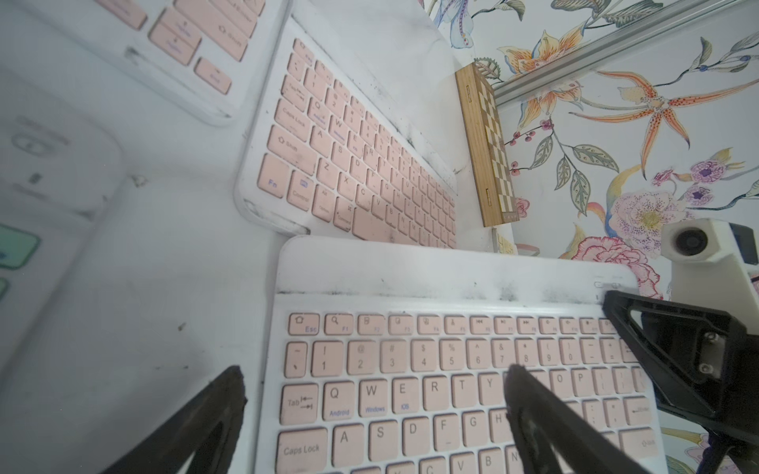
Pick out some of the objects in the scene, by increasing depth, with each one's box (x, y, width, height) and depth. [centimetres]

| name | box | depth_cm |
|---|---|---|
| white device | [17, 0, 271, 126] | 11.6 |
| wooden chessboard | [455, 63, 64, 164] | 40.3 |

